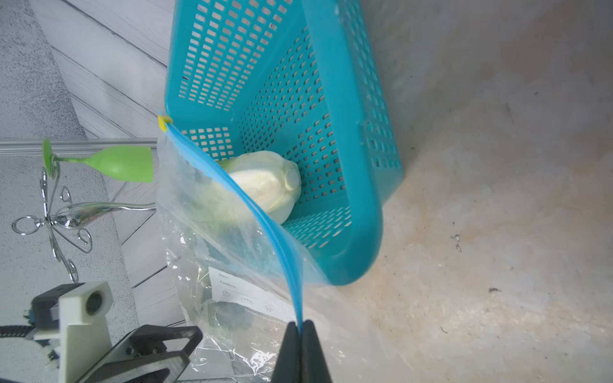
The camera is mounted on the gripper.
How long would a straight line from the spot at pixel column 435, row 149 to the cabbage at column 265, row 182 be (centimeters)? Roughly 15.3 cm.
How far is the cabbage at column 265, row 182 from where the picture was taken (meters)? Roughly 0.226 m from the viewpoint.
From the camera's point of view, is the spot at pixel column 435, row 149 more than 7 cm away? yes
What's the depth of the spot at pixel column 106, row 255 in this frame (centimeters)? Close to 61.8 cm.
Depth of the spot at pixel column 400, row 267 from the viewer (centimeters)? 18.9 cm from the camera.
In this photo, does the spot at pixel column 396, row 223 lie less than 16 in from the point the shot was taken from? yes
